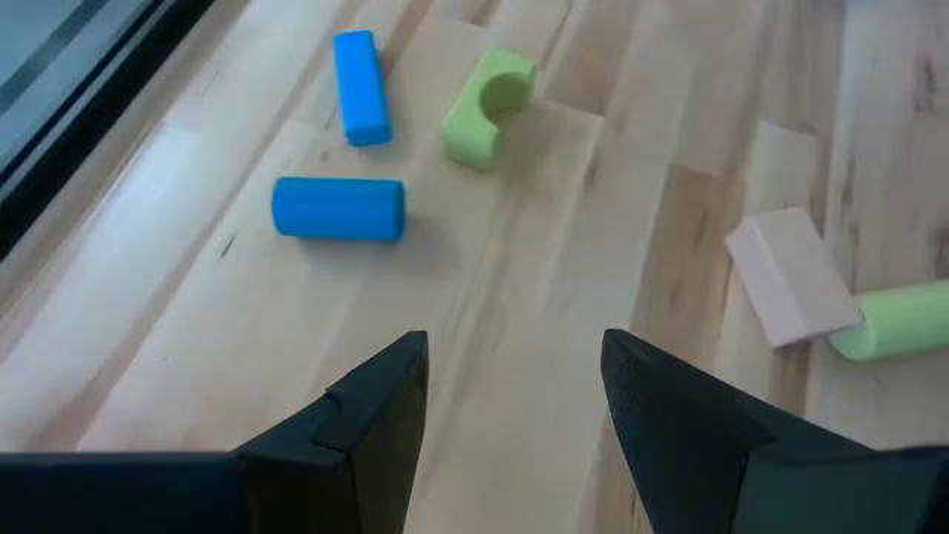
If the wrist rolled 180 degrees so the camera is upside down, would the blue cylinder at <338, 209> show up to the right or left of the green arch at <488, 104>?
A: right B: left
A
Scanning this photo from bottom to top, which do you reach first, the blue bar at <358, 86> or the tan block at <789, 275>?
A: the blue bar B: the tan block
B
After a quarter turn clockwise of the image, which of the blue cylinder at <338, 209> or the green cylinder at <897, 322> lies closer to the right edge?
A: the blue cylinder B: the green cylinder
A
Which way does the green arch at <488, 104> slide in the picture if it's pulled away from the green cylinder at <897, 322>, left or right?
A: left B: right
A
